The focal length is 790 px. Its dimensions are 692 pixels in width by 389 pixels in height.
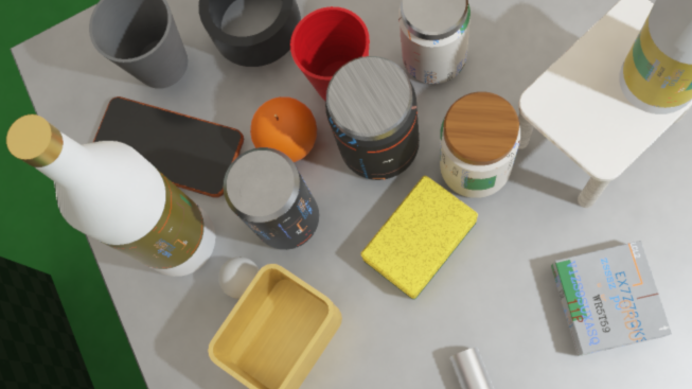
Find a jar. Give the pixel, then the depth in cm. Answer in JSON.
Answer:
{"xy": [478, 144], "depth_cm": 66.3}

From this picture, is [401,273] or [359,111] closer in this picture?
[359,111]

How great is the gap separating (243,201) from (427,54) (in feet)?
0.727

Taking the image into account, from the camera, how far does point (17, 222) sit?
156.1cm

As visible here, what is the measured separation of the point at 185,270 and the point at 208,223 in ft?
0.168

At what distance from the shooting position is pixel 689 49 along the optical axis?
0.550m

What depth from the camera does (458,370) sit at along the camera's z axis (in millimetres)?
702

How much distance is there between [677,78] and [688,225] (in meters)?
0.196

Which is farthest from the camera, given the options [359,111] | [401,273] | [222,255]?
[222,255]

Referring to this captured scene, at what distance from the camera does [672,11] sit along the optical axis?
0.548 metres

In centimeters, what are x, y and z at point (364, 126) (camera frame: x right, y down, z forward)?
(1.5, -5.7, 66.4)

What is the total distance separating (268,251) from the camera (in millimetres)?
773

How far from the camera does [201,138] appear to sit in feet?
2.640

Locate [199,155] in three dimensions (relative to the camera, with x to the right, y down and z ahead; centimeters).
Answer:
(-14.8, -4.0, 80.0)

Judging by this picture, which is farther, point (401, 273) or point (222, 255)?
point (222, 255)

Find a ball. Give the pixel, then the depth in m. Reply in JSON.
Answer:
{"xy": [236, 276], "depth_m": 0.729}

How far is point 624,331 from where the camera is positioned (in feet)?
2.264

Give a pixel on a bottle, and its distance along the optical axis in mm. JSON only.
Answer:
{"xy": [118, 197], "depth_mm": 580}

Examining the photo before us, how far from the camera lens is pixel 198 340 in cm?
75.7
